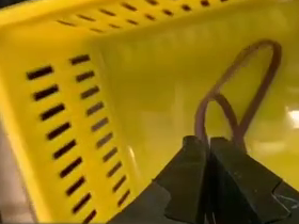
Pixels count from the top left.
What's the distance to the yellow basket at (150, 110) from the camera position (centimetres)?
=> about 14.8 centimetres
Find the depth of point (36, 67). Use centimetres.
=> about 11.3 centimetres
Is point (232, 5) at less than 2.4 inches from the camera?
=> no
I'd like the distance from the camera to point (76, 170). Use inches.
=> about 4.9 inches
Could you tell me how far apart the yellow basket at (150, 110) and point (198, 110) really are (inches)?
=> about 0.8 inches
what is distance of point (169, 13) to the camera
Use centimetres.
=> about 12.1 centimetres
